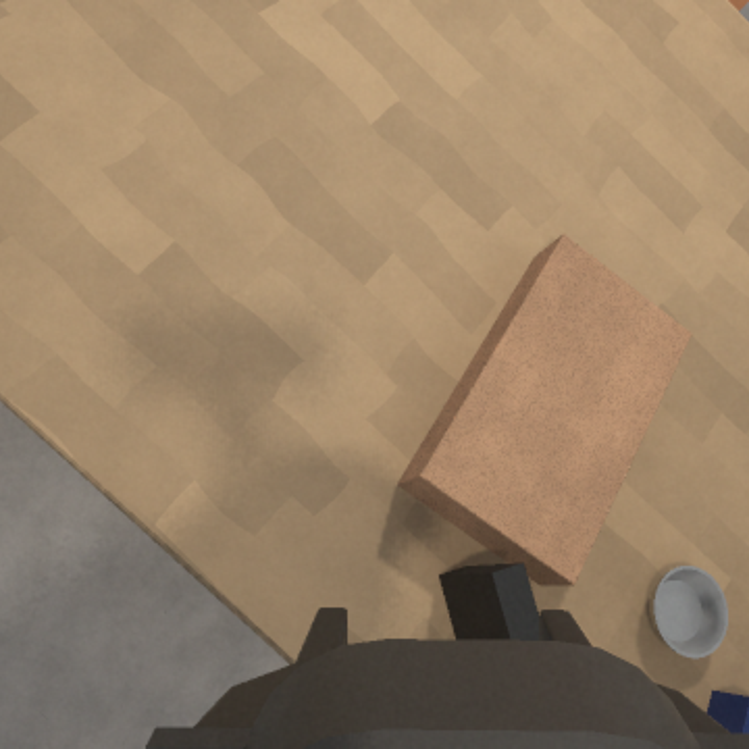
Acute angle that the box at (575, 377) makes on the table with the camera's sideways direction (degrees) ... 58
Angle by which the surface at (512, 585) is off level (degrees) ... 0
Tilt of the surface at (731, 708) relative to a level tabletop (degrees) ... 90
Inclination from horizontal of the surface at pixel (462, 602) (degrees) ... 90
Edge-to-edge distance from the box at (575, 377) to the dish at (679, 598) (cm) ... 7.2
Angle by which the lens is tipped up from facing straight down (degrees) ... 23
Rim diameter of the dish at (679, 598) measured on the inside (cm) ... 5.9
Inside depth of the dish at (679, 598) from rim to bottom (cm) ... 1.6
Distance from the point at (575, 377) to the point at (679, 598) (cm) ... 18.8
